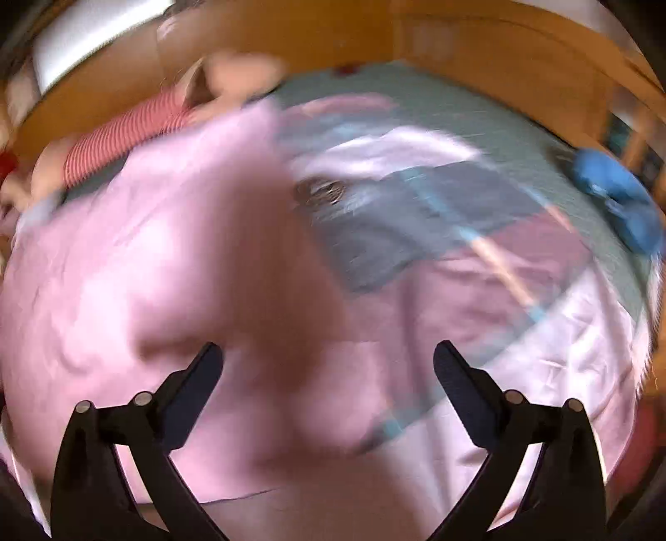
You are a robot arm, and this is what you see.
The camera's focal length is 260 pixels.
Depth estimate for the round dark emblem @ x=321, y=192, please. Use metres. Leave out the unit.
0.311
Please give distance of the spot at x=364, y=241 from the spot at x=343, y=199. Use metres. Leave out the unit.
0.071
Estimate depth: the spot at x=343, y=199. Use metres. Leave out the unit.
0.299
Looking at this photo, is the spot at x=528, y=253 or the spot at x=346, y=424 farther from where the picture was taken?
spot at x=528, y=253
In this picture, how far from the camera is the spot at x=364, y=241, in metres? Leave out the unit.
0.261
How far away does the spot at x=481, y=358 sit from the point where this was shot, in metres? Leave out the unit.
0.171
